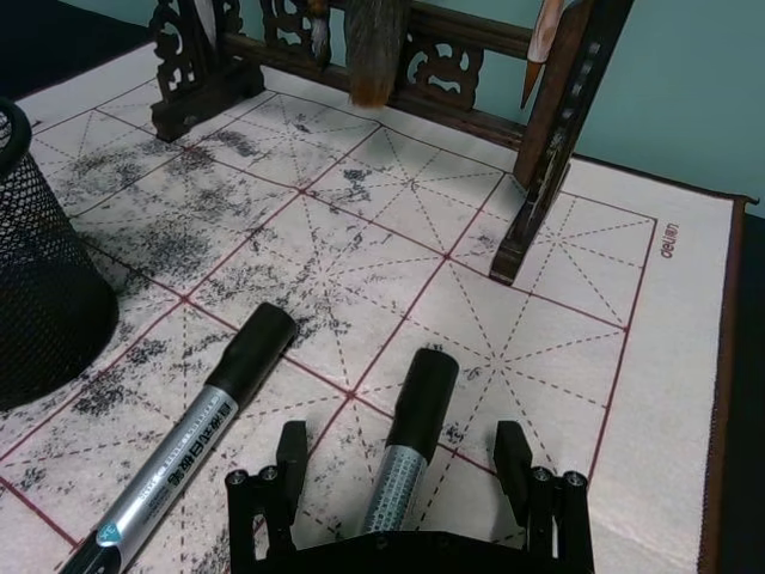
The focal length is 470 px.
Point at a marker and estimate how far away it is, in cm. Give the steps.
Pixel: (234, 382)
Opposite edges: (166, 438), (201, 464)
Size in pixels = √((201 − 166)² + (464 − 438)²) = 44 px
True size ≈ 1.7 cm
Distance from the camera = focal length × true size ÷ size in pixels = 470 × 1.7 ÷ 44 = 18.2 cm
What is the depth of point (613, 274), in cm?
26.4
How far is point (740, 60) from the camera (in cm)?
27.8
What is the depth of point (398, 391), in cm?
21.2
